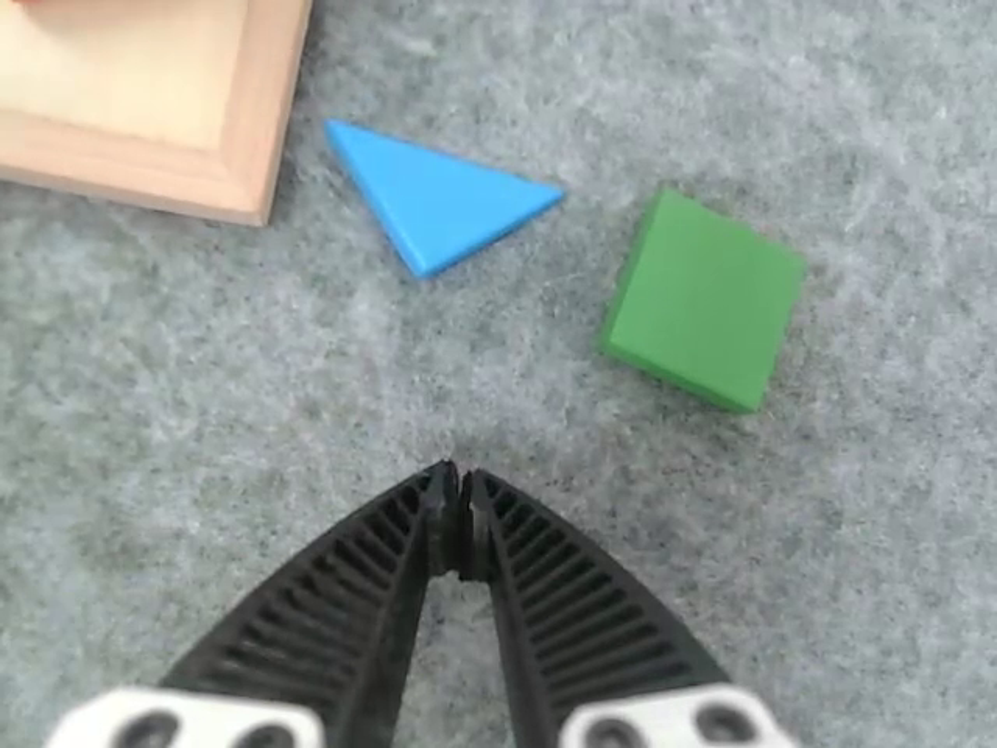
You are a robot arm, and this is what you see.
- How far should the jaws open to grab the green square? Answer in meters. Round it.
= 0.04
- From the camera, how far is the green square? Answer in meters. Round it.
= 0.14
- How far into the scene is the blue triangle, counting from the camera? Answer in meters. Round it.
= 0.14
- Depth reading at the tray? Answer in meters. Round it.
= 0.13
